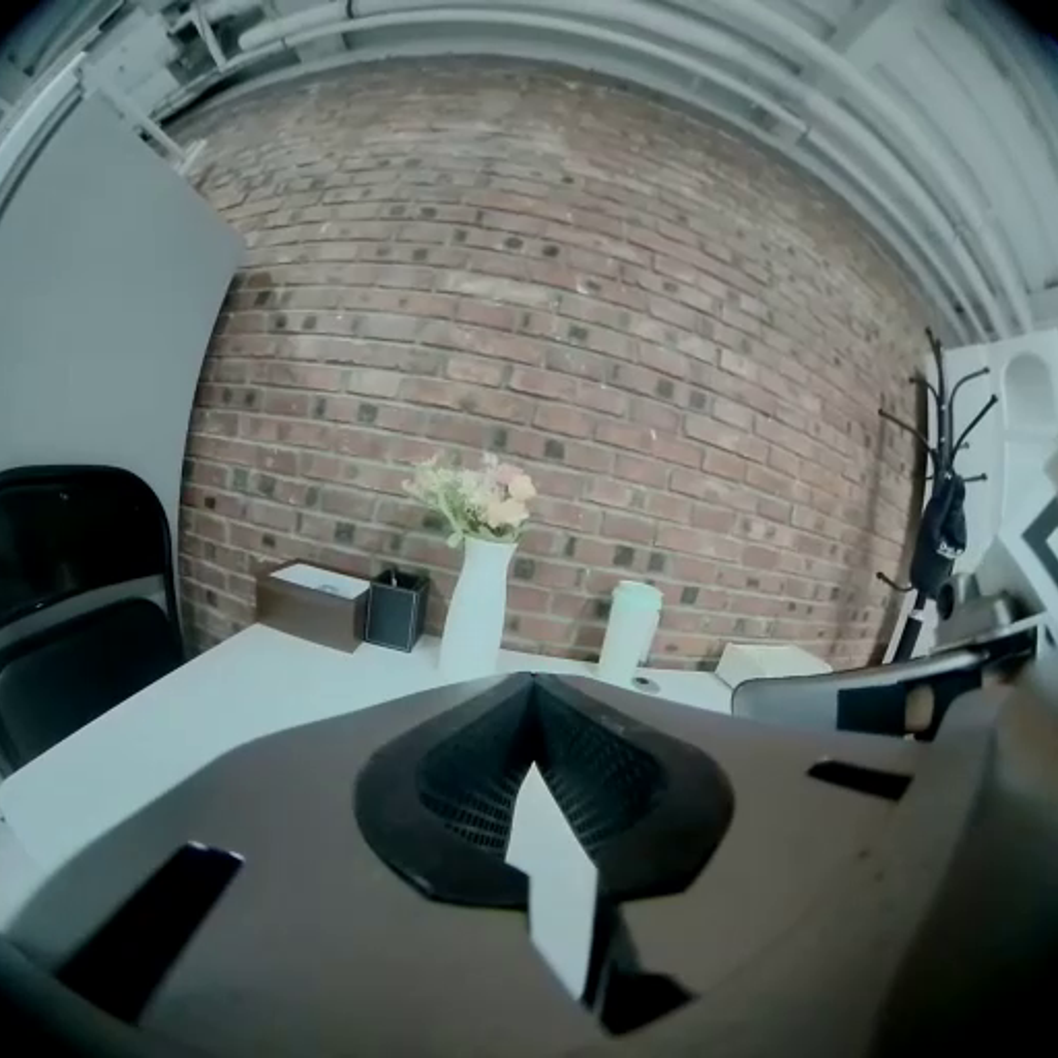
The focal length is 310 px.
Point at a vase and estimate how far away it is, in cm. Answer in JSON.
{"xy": [474, 623], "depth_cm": 44.8}
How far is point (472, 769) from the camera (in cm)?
6.7
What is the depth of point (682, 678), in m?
0.585
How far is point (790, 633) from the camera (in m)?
0.666
